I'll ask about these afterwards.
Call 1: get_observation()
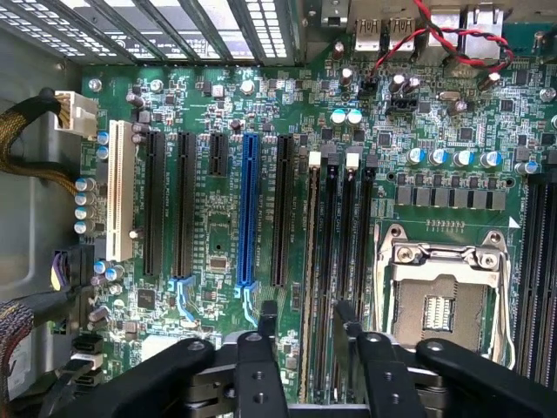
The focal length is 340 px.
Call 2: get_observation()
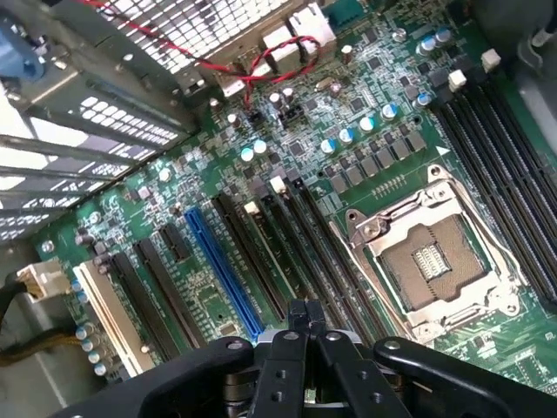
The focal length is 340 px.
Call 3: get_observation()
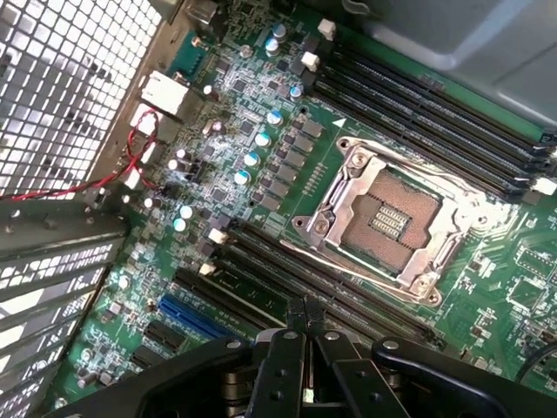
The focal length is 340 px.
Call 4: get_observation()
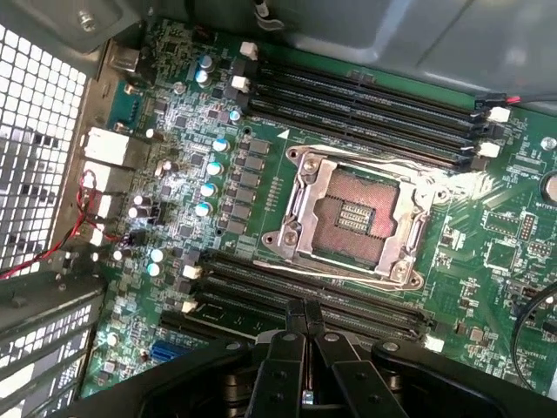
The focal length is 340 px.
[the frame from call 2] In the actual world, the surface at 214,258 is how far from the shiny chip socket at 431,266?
Around 13.3 cm, point to point.
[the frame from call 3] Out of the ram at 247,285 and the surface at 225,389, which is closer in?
Pretty sure it's the surface at 225,389.
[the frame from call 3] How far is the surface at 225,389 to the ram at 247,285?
Looks like 11.5 cm.
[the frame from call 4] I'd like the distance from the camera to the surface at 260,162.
About 20.9 cm from the camera.
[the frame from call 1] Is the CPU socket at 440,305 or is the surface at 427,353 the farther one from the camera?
The more distant is the CPU socket at 440,305.
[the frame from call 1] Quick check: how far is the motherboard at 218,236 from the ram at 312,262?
Roughly 6.0 cm in a straight line.
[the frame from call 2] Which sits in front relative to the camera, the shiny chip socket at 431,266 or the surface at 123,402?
The surface at 123,402 sits closer.
